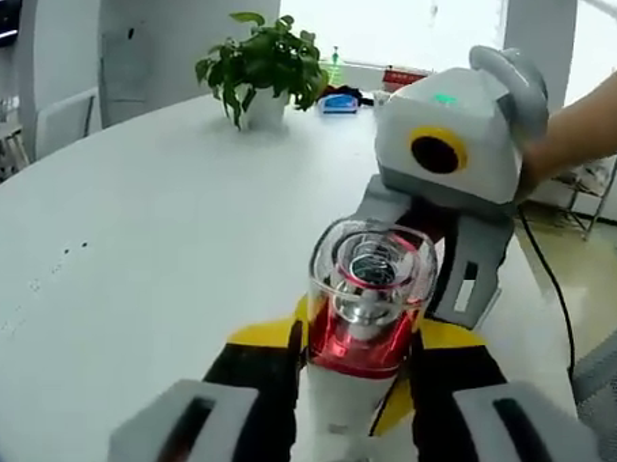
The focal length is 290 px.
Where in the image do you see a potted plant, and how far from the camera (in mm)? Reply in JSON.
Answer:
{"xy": [262, 71], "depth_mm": 629}

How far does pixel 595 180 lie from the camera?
1.349 meters

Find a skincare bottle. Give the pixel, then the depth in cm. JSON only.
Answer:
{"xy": [367, 305], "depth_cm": 8.8}

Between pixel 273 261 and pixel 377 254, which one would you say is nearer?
pixel 377 254

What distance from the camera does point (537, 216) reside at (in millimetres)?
1899

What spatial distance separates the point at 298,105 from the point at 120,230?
0.640m

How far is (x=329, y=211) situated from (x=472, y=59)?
326 mm

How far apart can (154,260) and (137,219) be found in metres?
0.107

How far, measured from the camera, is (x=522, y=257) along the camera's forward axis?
1.078 feet

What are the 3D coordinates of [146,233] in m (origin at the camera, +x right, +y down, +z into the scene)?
(-0.230, 0.010, 0.360)

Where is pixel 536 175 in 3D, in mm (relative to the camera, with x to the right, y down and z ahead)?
(178, -38, 172)

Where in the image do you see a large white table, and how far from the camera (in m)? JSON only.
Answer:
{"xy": [116, 261], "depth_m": 0.307}

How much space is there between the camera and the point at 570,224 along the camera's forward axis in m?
1.785

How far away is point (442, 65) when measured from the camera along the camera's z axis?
1761 mm

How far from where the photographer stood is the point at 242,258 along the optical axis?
13.18 inches

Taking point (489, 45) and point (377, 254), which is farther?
point (489, 45)

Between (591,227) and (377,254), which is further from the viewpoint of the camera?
(591,227)

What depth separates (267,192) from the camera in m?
0.472

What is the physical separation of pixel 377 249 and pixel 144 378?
0.761 ft

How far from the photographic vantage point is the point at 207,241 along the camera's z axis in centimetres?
35.7
